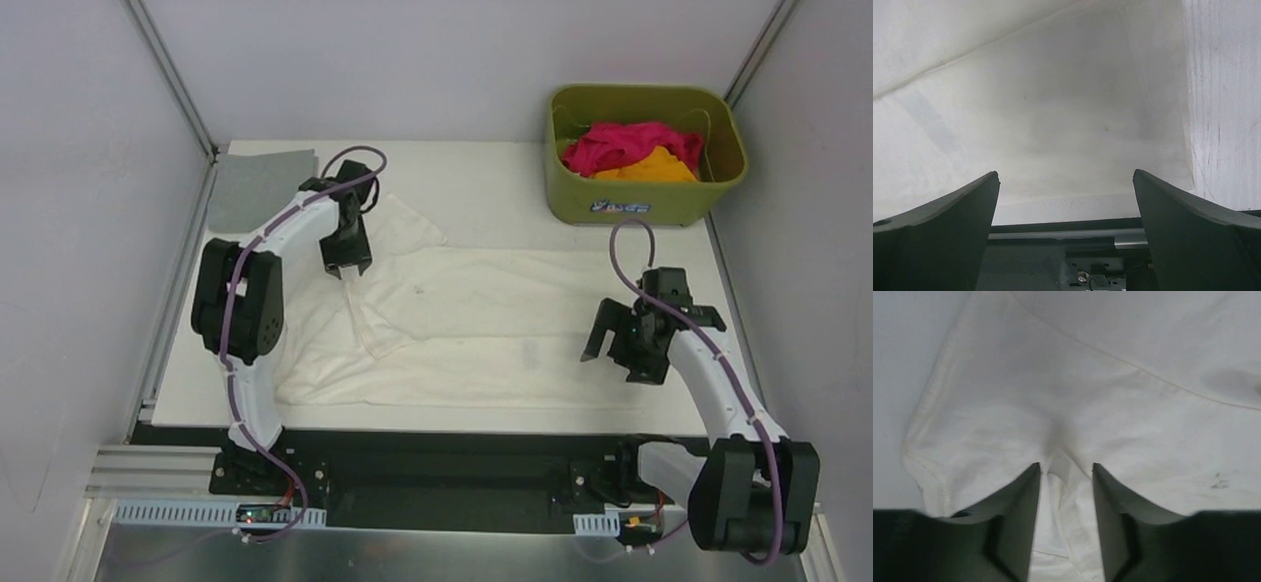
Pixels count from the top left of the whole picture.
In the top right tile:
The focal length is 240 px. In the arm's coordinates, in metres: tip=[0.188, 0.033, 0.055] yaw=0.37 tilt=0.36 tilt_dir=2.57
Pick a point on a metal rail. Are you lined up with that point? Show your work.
Metal rail: at (1116, 233)
Going straight down, the gripper lands at: (1078, 139)
Offset right in the picture ~ 0.041 m
Offset up in the picture ~ -0.115 m
Picture right, in the arm's axes = (cos(yaw), sin(yaw)) = (cos(0.37), sin(0.37)) = (0.932, 0.362)
Picture up, in the arm's axes = (-sin(yaw), cos(yaw)) = (-0.362, 0.932)
Move = offset right * picture right + offset up * picture up = 0.041 * (0.932, 0.362) + (-0.115) * (-0.362, 0.932) = (0.080, -0.092) m
New position = tip + move = (0.188, 0.033) + (0.080, -0.092) = (0.268, -0.059) m
Distance to move = sqrt(0.080**2 + (-0.092)**2) = 0.122 m
Lined up (within 0.02 m)? 0.122 >= 0.02, so no
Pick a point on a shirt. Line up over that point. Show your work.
Shirt: at (1055, 109)
Going straight down, the gripper lands at: (1078, 139)
Offset right in the picture ~ -0.018 m
Offset up in the picture ~ 0.024 m
Picture right, in the arm's axes = (cos(yaw), sin(yaw)) = (cos(0.37), sin(0.37)) = (0.932, 0.362)
Picture up, in the arm's axes = (-sin(yaw), cos(yaw)) = (-0.362, 0.932)
Move = offset right * picture right + offset up * picture up = -0.018 * (0.932, 0.362) + 0.024 * (-0.362, 0.932) = (-0.025, 0.016) m
New position = tip + move = (0.188, 0.033) + (-0.025, 0.016) = (0.163, 0.049) m
Distance to move = sqrt((-0.025)**2 + 0.016**2) = 0.030 m
Lined up before moving (within 0.02 m)? 0.030 >= 0.02, so no
